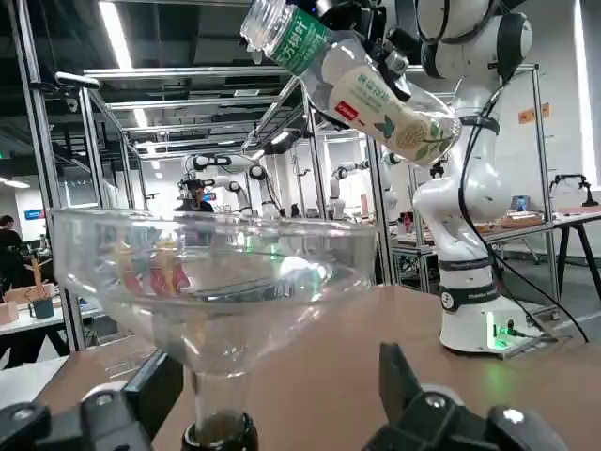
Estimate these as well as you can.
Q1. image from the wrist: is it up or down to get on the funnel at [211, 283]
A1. up

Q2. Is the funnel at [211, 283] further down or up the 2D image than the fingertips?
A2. up

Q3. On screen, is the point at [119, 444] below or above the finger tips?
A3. below

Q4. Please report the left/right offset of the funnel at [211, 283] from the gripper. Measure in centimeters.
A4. 1.7 cm to the left

